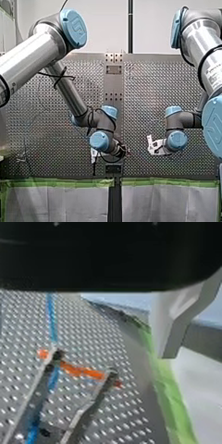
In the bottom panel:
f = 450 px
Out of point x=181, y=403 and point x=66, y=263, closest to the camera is point x=66, y=263.
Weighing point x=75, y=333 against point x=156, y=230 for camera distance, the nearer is point x=156, y=230.
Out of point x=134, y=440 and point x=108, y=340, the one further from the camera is point x=108, y=340.
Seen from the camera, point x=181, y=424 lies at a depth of 0.578 m.
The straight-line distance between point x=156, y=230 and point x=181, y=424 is 0.518 m.
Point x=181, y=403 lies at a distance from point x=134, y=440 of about 0.160 m.
